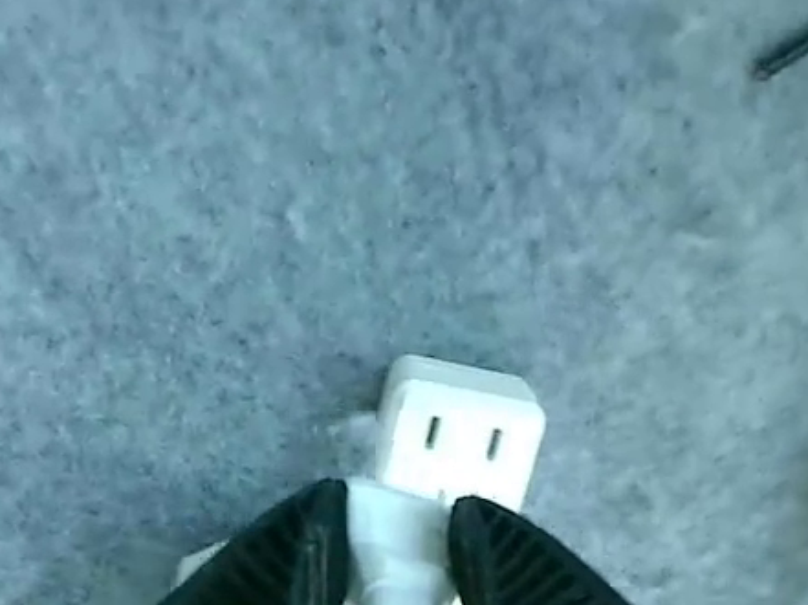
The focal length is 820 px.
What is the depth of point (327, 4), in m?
0.153
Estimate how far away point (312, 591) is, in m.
0.109
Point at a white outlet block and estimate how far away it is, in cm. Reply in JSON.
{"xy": [462, 435], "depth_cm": 15.1}
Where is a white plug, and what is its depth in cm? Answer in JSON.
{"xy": [393, 578], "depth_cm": 11.6}
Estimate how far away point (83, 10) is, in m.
0.149
